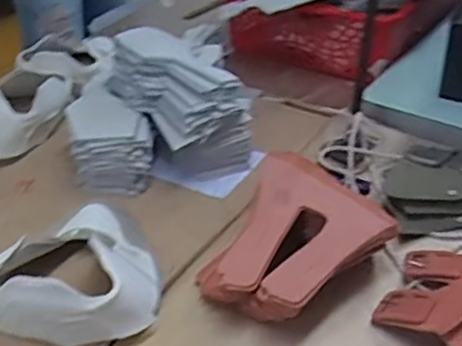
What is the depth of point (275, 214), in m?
0.630
